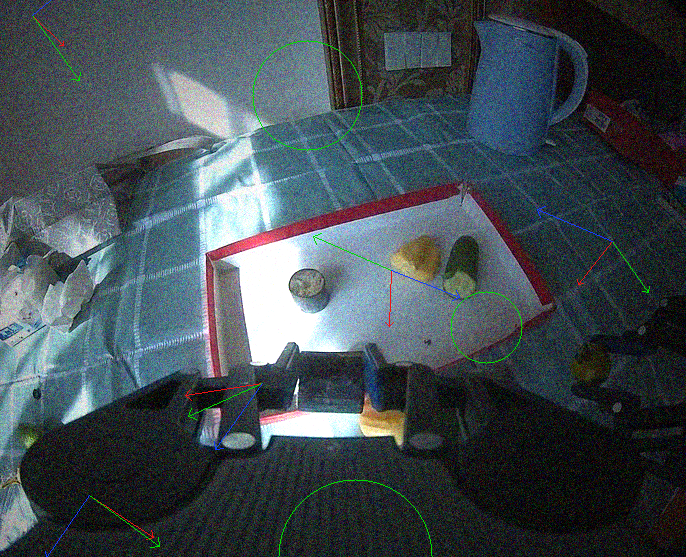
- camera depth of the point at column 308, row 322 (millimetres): 301
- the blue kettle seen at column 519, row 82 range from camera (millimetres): 369
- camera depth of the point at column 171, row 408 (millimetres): 71
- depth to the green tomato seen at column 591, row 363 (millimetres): 165
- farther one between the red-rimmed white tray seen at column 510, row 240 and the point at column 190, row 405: red-rimmed white tray seen at column 510, row 240
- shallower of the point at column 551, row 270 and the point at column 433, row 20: point at column 551, row 270
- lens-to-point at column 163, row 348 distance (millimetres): 296
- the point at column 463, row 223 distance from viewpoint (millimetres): 358
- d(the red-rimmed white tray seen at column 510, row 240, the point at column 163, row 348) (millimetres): 384
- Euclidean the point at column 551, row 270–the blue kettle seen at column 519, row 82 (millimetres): 301
